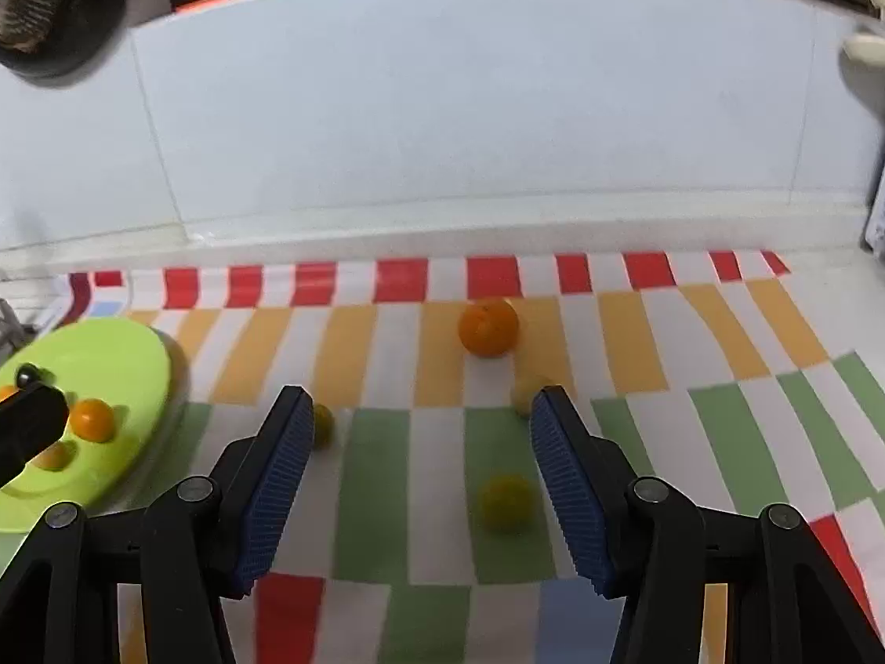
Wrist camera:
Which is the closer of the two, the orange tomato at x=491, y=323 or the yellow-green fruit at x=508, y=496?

The yellow-green fruit.

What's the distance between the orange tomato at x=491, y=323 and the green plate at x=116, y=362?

About 29.5 centimeters.

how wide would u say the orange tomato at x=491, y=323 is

About 4.0 centimeters.

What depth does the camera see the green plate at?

About 32.8 centimeters.

